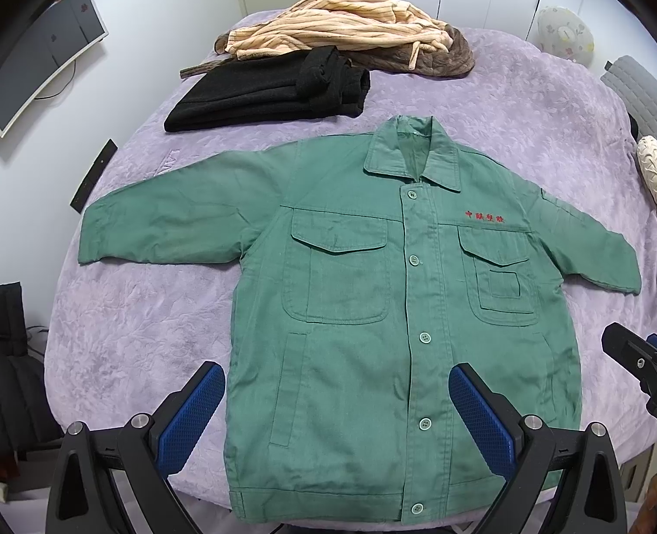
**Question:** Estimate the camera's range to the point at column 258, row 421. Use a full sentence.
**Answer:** From where the picture was taken, the point at column 258, row 421 is about 26.0 centimetres away.

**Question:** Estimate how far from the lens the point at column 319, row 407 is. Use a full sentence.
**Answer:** Measured from the camera, the point at column 319, row 407 is 26.3 centimetres away.

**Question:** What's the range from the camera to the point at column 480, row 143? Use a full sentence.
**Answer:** From the lens, the point at column 480, row 143 is about 45.1 centimetres away.

